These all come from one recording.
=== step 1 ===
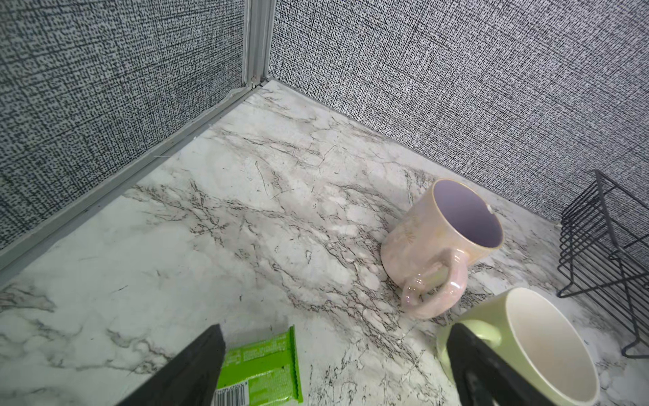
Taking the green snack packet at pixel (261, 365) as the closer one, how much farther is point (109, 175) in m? 0.117 m.
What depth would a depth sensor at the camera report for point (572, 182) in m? 0.529 m.
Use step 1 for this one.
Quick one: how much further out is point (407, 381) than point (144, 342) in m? 0.049 m.
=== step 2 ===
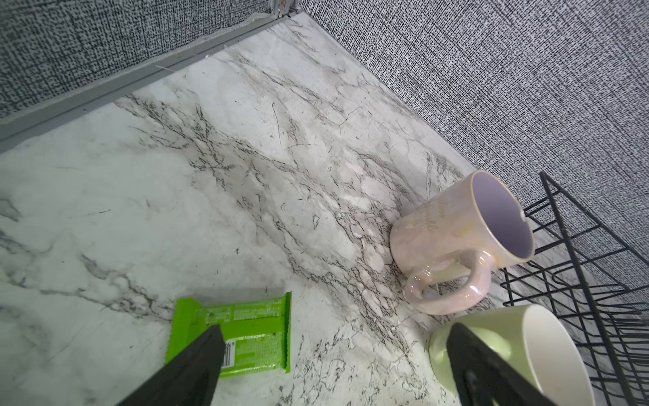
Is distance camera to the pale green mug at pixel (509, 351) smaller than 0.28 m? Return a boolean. True
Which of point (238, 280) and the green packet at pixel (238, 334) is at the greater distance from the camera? Point (238, 280).
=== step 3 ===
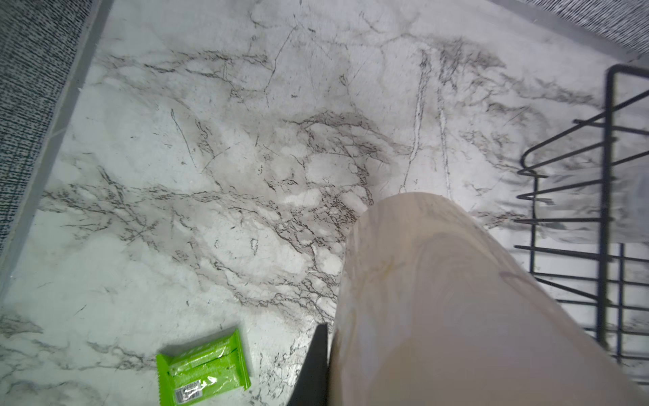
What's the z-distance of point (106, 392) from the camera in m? 0.220 m.
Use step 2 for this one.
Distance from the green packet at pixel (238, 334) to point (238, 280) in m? 0.040 m.
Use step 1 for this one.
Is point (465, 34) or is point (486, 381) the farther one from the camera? Point (465, 34).
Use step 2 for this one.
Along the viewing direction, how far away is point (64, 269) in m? 0.146 m.
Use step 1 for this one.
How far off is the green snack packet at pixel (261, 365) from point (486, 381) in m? 0.176 m.
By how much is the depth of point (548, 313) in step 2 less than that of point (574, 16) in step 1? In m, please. 0.178 m.
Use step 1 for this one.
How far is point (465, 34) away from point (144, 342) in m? 0.615 m.
